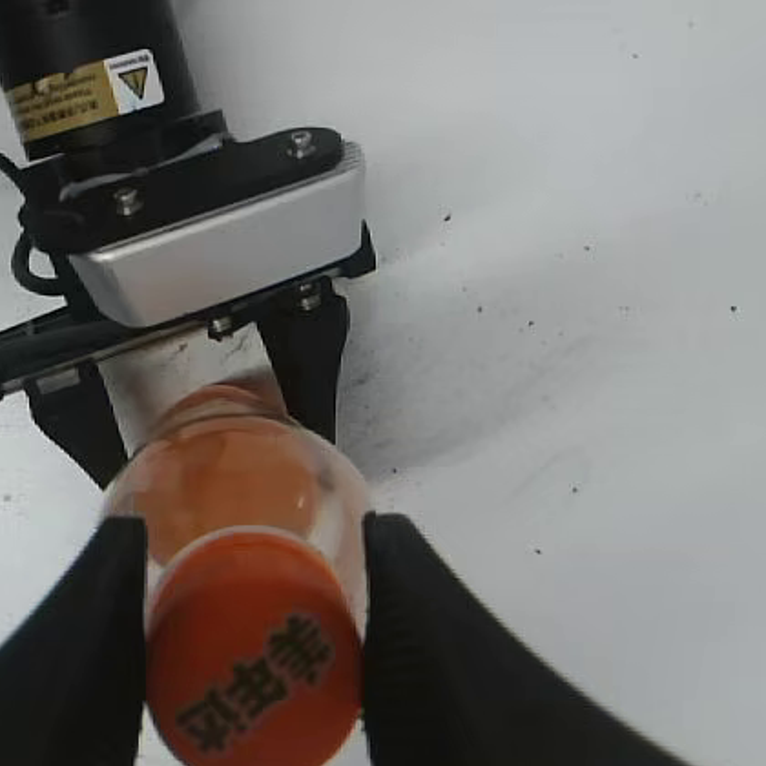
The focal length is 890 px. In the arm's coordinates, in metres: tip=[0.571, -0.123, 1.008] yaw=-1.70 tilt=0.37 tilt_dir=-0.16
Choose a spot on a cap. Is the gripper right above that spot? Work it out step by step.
Cap: at (258, 679)
Going straight down, the gripper lands at: (258, 592)
Gap right in the image ≈ 0.000 m
Gap up in the image ≈ -0.006 m
Image right, in the arm's axes = (cos(yaw), sin(yaw)) = (cos(-1.70), sin(-1.70)) = (-0.129, -0.992)
Image up, in the arm's axes = (-sin(yaw), cos(yaw)) = (0.992, -0.129)
Move = gap right × image right + gap up × image up = 0.000 × (-0.129, -0.992) + (-0.006) × (0.992, -0.129) = (-0.006, 0.001) m
New position = tip + move = (0.571, -0.123) + (-0.006, 0.001) = (0.565, -0.122) m
Length of the move = √((-0.006)² + 0.001²) = 0.006 m
Lined up (within 0.02 m)? 0.006 < 0.02, so yes
